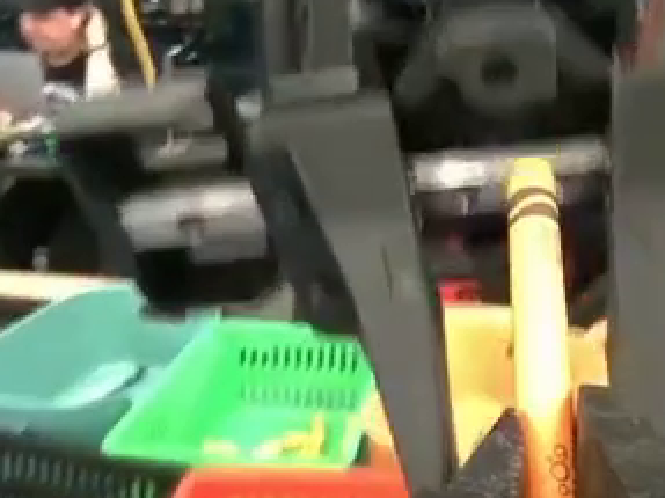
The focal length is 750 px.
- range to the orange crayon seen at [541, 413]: 96 mm.
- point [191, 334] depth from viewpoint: 520 mm.
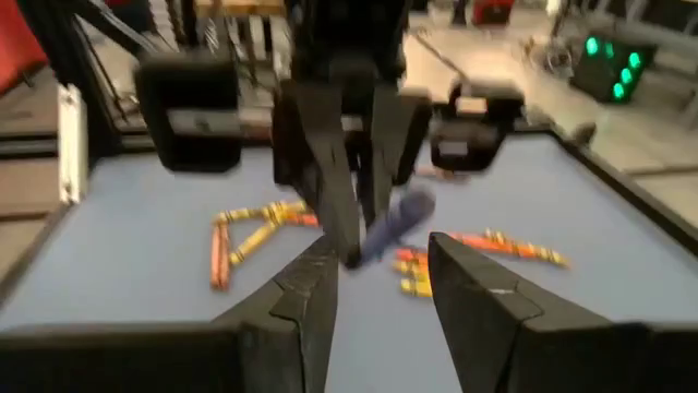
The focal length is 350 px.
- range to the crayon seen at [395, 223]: 103 mm.
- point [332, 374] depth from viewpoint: 285 mm.
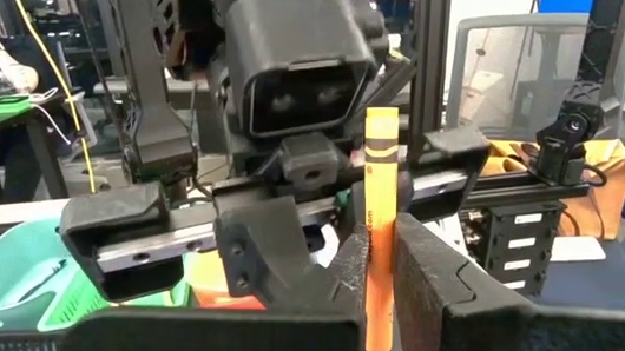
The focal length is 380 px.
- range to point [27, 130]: 1915 mm.
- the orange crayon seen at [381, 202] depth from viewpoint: 102 mm.
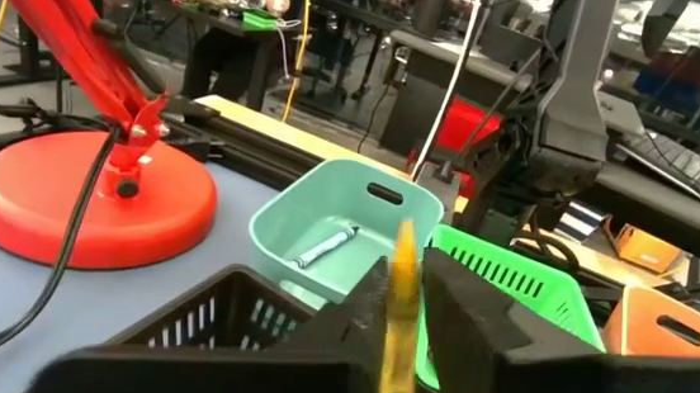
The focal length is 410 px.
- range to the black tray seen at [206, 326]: 202 mm.
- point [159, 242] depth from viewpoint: 265 mm.
